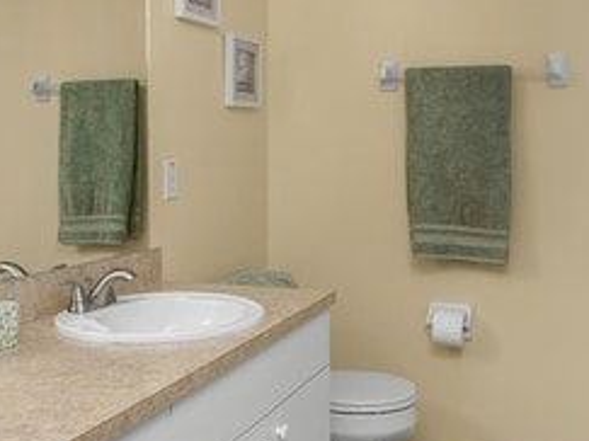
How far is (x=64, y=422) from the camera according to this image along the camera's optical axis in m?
1.24

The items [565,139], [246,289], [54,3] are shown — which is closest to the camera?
[54,3]

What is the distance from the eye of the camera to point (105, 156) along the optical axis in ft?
7.01

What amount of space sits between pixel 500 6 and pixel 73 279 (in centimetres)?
178

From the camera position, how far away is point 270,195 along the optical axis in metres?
3.23

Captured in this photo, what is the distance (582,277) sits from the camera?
9.30 ft

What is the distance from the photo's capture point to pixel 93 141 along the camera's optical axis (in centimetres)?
210

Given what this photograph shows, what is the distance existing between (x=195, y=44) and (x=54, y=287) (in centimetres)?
98

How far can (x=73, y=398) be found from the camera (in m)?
1.34

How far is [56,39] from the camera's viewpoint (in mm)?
1956

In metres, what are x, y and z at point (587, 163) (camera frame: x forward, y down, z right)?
(2.78, -0.21, 1.05)

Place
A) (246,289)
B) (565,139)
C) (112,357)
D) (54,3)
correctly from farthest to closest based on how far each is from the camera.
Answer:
(565,139) → (246,289) → (54,3) → (112,357)

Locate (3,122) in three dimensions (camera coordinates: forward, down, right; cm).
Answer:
(182, -23, -66)

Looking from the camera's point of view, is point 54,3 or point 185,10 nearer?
point 54,3

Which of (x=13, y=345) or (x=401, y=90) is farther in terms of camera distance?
(x=401, y=90)

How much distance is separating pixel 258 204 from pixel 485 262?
91 centimetres

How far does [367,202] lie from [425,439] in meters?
0.93

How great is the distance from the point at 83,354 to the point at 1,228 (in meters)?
0.43

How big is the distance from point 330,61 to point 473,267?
38.0 inches

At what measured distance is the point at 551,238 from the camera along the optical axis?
112 inches

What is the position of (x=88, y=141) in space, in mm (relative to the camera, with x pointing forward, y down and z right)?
(2078, -210, -533)

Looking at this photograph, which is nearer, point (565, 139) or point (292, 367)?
point (292, 367)

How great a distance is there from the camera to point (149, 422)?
141cm
